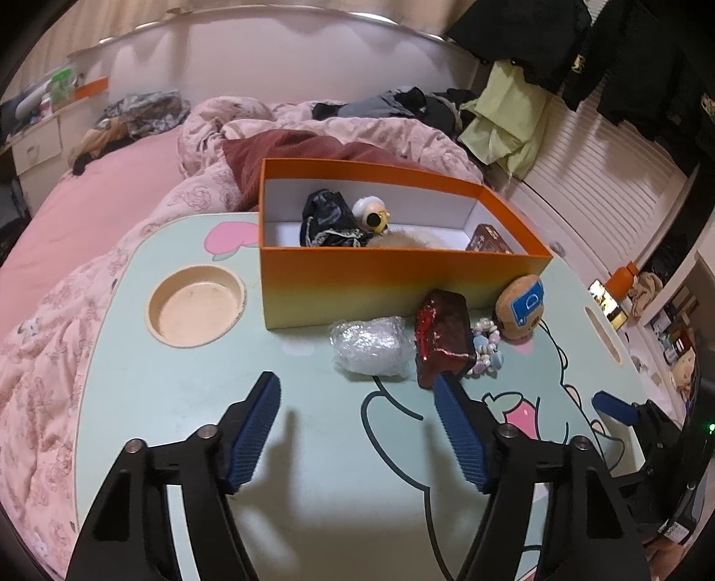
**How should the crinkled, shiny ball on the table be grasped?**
Gently, from opposite sides.

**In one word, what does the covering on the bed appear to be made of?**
Fabric

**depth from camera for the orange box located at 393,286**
Approximately 16.6 cm.

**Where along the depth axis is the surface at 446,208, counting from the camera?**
Approximately 28.0 cm.

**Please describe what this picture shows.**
A pair of gripper fingers extends over a pale table with a cartoon design, on which an open box and several small objects rest in a cluttered bedroom.

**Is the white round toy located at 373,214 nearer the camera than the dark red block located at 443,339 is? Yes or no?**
No.

